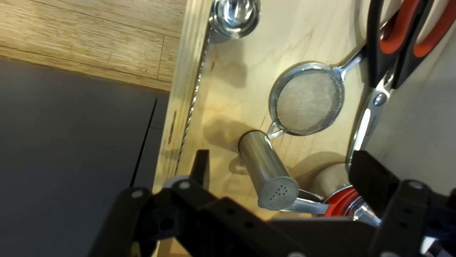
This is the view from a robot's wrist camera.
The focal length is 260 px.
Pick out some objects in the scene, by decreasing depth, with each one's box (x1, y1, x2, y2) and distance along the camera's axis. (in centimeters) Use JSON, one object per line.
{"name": "small mesh strainer", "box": [268, 45, 366, 138], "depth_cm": 25.5}
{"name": "scissors", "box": [346, 0, 456, 172], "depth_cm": 23.8}

